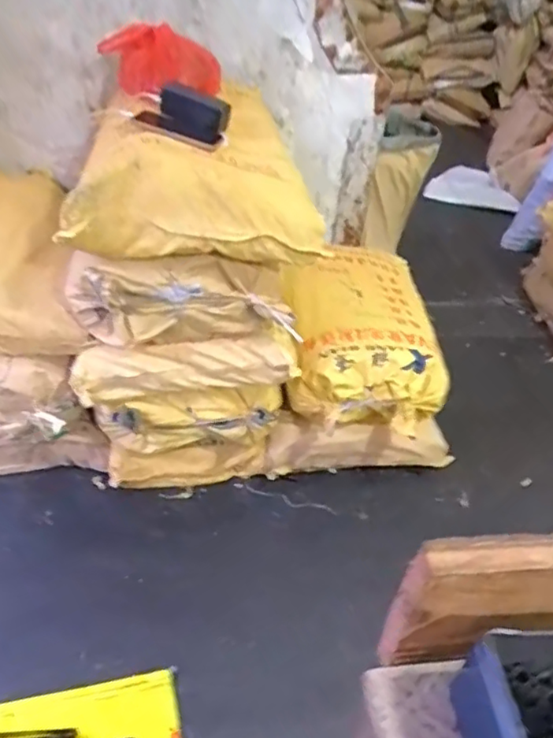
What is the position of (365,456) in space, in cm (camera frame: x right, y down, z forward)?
(22.0, 21.7, 152.2)

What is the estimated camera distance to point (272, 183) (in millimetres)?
1201

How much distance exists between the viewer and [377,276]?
1661mm

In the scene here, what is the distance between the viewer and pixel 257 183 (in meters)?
1.19

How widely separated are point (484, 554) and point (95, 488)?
1204 mm

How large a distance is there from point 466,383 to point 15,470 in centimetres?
142.2

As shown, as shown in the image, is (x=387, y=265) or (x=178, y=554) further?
(x=387, y=265)

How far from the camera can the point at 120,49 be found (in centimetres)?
126.1

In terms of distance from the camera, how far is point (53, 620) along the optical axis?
44.59 inches

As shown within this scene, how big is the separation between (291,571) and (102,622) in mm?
388

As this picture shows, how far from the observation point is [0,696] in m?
1.04

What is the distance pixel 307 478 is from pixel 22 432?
66.7 cm

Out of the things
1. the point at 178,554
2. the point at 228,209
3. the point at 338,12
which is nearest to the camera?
the point at 228,209

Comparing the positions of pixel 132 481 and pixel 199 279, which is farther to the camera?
pixel 132 481

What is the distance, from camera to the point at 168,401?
1296 millimetres

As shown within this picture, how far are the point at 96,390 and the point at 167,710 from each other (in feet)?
1.99

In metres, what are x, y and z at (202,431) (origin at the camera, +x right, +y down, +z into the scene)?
(-0.168, 0.140, 1.388)

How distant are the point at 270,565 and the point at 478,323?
125.4cm

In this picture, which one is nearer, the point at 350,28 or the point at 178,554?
the point at 178,554

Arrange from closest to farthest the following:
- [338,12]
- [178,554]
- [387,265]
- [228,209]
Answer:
[228,209] < [178,554] < [338,12] < [387,265]

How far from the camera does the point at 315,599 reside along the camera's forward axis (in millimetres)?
1249

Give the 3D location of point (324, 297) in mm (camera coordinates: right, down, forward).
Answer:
(132, -195, 1678)

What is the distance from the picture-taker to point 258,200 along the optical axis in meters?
1.19
